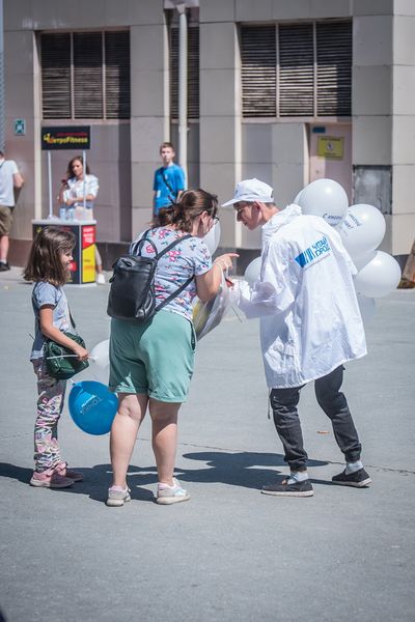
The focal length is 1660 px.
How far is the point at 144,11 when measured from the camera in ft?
83.4

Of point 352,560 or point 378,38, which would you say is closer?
point 352,560

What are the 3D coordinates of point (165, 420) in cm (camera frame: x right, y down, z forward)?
(-22, 58, 876)

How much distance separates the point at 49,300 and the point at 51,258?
25 centimetres

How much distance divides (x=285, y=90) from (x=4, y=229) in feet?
17.4

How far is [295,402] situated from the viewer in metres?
9.01

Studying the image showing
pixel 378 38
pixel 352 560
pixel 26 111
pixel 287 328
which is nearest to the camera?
pixel 352 560

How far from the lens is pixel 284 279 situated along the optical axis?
8.83 meters

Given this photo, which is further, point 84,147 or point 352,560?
point 84,147

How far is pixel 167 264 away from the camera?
8585 millimetres

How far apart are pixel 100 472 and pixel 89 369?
14.9 feet

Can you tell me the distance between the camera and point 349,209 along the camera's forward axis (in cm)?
1083

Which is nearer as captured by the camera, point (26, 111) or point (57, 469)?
point (57, 469)

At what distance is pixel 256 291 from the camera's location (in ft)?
29.0

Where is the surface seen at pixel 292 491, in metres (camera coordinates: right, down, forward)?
(0.46, 0.99, 9.06)

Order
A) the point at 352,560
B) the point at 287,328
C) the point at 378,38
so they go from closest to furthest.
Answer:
the point at 352,560
the point at 287,328
the point at 378,38

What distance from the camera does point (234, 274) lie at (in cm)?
2481

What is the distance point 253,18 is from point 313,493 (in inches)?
630

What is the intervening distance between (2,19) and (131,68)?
2.94m

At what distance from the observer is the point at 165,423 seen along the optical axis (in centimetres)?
878

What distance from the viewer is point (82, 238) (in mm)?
23071

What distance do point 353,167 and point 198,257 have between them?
15.1 metres

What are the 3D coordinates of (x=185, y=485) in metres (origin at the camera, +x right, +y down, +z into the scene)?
(-0.13, 0.99, 9.43)
